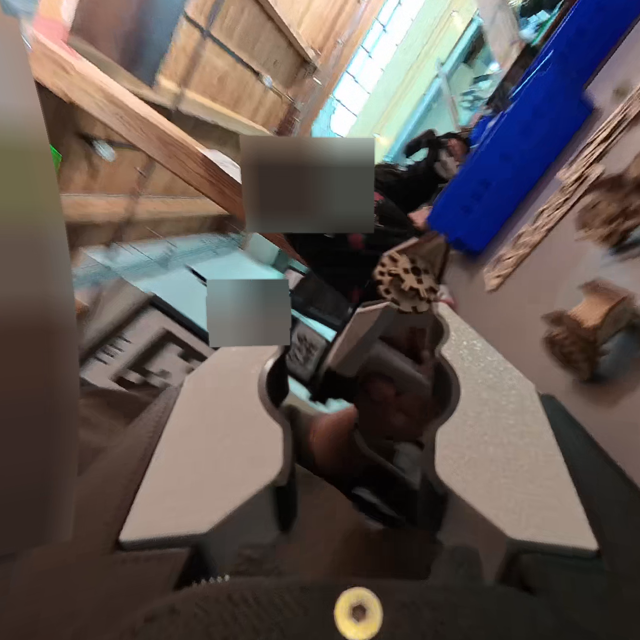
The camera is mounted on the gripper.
measured depth of the point at (579, 184) (centimetres): 43.0
the point at (611, 334) distance from viewpoint (centimetres): 20.5
the point at (219, 138) z-depth (centimetres): 511.7
the point at (631, 57) or the point at (209, 491) in front: point at (209, 491)
farther of the point at (325, 391) and the point at (578, 149): point at (578, 149)
